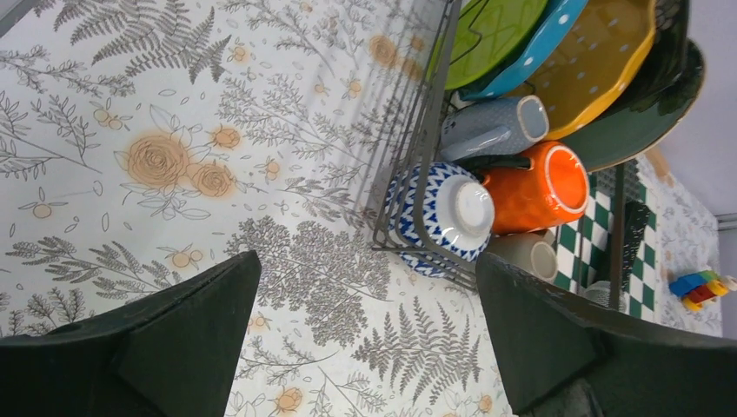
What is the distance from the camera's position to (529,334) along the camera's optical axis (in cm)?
9.8

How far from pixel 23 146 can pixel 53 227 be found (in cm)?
5.7

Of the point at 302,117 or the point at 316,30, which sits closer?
the point at 302,117

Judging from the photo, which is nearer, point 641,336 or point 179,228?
point 641,336

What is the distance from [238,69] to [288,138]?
0.07 metres

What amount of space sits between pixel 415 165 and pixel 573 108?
0.16m

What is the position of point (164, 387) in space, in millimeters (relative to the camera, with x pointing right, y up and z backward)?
(-46, -39, -83)

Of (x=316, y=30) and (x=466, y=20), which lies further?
(x=466, y=20)

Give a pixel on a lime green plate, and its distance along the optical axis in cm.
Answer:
(491, 30), 36.9 cm

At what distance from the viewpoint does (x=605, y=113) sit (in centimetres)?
37.6

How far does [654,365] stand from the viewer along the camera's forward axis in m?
0.06

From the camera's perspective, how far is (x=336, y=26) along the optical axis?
1.296ft

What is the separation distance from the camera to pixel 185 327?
3.60 inches

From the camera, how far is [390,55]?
42.6cm

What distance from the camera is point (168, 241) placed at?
27.7 centimetres

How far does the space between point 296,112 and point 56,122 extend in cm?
17.9

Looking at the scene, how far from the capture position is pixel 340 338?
33.1 cm

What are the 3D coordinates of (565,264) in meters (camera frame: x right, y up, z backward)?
(0.270, -0.072, -0.514)
